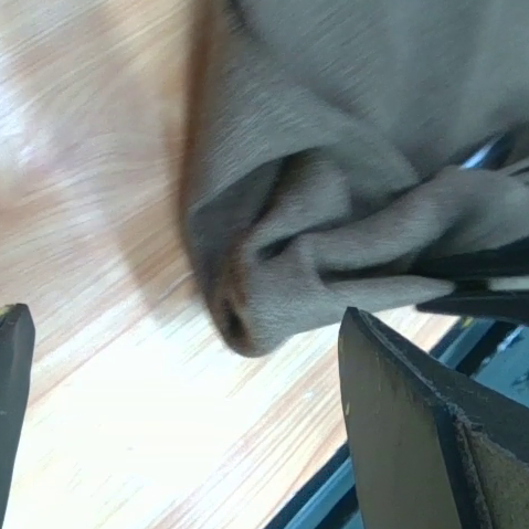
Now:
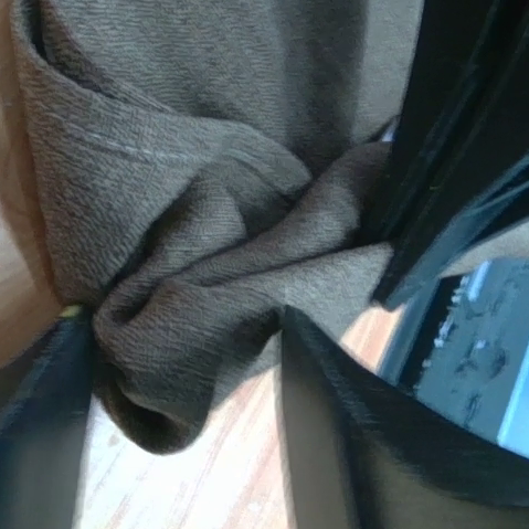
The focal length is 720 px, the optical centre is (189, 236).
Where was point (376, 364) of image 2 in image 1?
[438, 337]
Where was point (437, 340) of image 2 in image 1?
[500, 345]
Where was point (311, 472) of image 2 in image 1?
on the gripper
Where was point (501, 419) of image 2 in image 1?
out of view
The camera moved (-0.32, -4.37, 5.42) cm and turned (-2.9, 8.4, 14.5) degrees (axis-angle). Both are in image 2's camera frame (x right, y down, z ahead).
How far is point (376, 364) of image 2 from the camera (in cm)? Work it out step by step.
Match in image 1: (438, 337)
Lens distortion: small
With the camera's turn undone = (438, 337) rotated by (2.9, -8.4, -14.5) degrees = (337, 247)
Parallax in y = 247 − 364 = -117 px
Pixels from centre = 247 − 236 = 11 px
Depth = (focal length × move down − pixels from centre × move ahead) ÷ parallax = (720 × (-4.37) − 11 × 5.42) ÷ (-117) = (-3146.4 − 59.62) ÷ (-117) = -3206.02 ÷ (-117) = 27.4 cm
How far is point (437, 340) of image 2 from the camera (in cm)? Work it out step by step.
Match in image 1: (500, 345)
Lens distortion: small
With the camera's turn undone = (500, 345) rotated by (2.9, -8.4, -14.5) degrees = (393, 240)
Parallax in y = 240 − 340 = -100 px
Pixels from centre = 240 − 236 = 4 px
Depth = (focal length × move down − pixels from centre × move ahead) ÷ parallax = (720 × (-4.37) − 4 × 5.42) ÷ (-100) = (-3146.4 − 21.68) ÷ (-100) = -3168.08 ÷ (-100) = 31.7 cm
